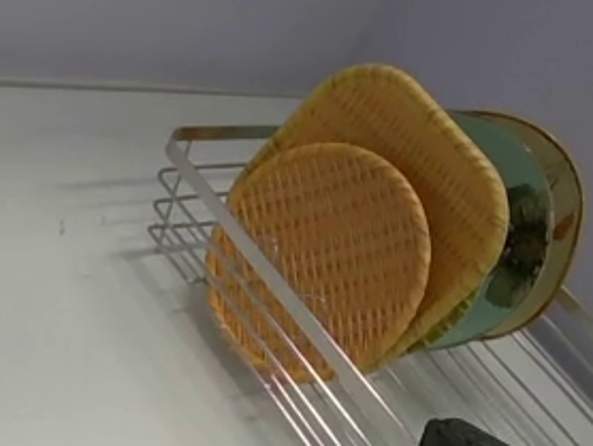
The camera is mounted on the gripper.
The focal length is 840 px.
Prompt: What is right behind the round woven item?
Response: A larger woven item with rounded corners.

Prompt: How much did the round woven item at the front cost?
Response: Can't tell from the photo.

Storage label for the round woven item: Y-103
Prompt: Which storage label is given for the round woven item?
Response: The round woven item's storage label is Y-103.

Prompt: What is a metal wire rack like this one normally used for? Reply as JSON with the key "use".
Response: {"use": "holding and storing dishes or trays"}

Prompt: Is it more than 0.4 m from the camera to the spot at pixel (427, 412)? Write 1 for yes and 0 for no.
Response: 1

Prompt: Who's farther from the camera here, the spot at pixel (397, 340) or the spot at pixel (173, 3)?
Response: The spot at pixel (173, 3).

